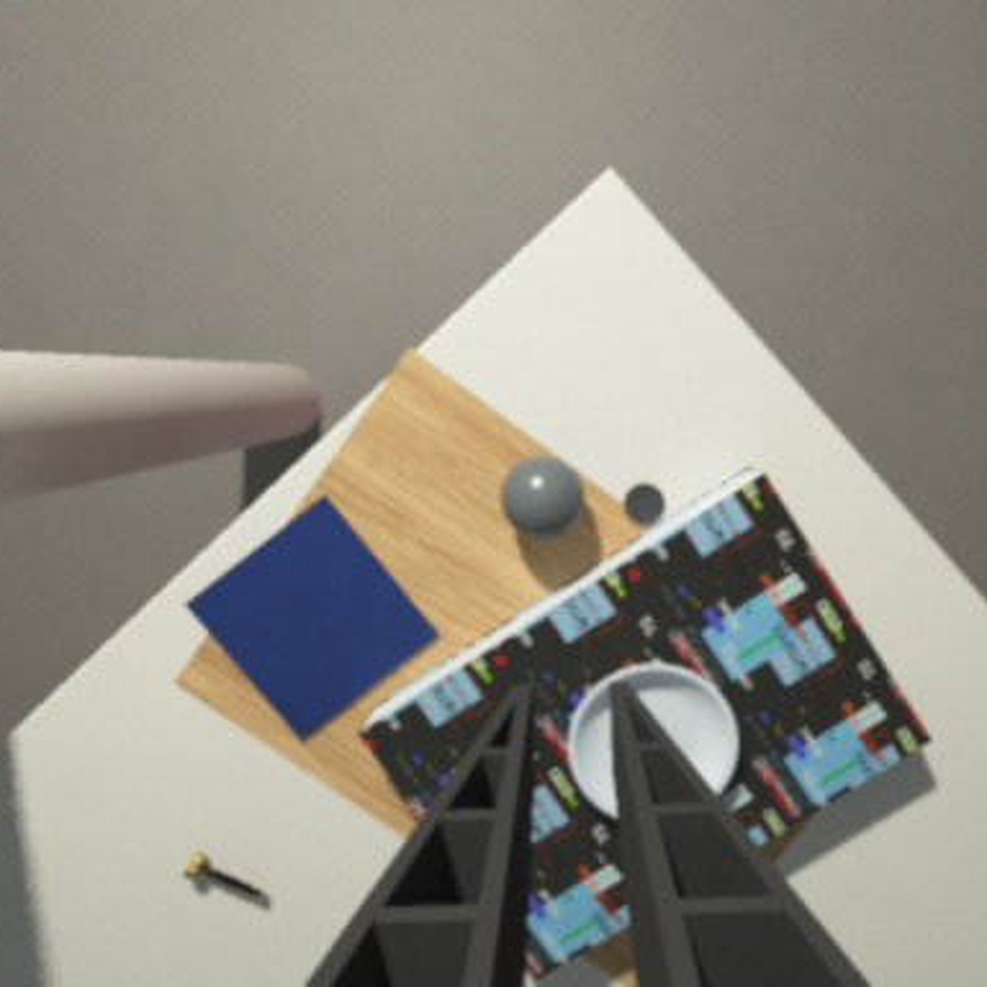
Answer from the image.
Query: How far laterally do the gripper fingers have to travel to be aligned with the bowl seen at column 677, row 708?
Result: right: 5.7 cm
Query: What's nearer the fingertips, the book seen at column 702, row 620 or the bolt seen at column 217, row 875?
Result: the book
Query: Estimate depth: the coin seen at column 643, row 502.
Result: approximately 44.6 cm
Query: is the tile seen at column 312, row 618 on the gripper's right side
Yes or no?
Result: no
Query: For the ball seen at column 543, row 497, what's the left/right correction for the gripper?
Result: left: 1.0 cm
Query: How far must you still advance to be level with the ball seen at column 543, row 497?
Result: approximately 27.1 cm
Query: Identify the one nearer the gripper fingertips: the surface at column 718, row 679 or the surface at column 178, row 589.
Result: the surface at column 718, row 679
